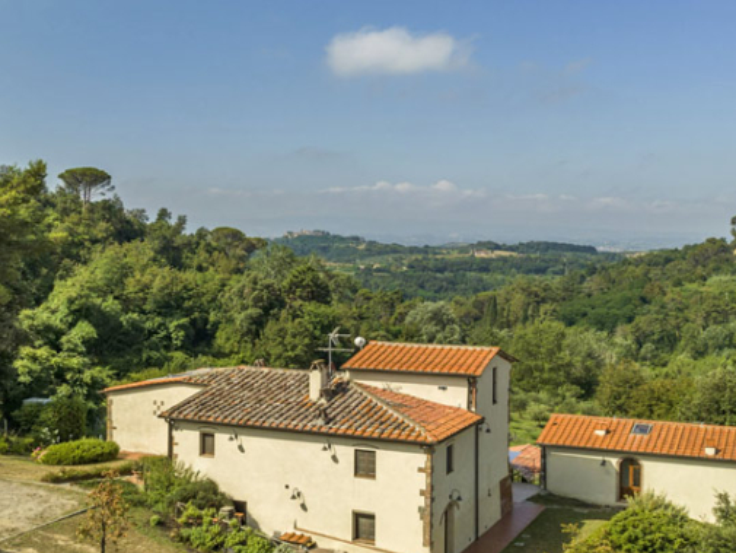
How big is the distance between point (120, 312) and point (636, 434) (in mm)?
35216

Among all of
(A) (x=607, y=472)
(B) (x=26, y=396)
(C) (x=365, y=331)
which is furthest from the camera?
(C) (x=365, y=331)

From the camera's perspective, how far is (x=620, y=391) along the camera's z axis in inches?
2007

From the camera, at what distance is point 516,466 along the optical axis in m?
34.1

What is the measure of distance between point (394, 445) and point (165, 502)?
7074 millimetres

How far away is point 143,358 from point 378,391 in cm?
3092

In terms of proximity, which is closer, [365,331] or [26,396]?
[26,396]

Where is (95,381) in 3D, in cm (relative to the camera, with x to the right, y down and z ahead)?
(-1522, 589, 3755)

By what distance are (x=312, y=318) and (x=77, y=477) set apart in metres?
39.9

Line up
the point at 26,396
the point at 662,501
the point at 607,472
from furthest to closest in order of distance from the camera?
the point at 26,396 > the point at 607,472 > the point at 662,501

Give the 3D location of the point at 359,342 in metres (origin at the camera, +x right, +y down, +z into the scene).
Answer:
(-0.32, 2.40, 24.58)

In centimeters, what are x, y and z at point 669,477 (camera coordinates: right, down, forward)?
(1149, 769, 2595)

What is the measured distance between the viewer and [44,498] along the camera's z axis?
65.3 ft

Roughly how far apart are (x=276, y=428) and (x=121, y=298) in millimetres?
35969

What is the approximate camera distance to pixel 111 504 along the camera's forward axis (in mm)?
13608

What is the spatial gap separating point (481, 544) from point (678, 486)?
8913 mm

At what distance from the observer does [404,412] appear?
20.3m

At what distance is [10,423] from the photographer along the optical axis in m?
30.9

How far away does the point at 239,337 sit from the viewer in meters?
60.5

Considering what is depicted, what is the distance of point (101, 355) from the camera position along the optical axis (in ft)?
154

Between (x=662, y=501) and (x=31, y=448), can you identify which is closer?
(x=662, y=501)

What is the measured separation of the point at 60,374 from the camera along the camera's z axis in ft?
115

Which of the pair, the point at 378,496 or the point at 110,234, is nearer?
the point at 378,496
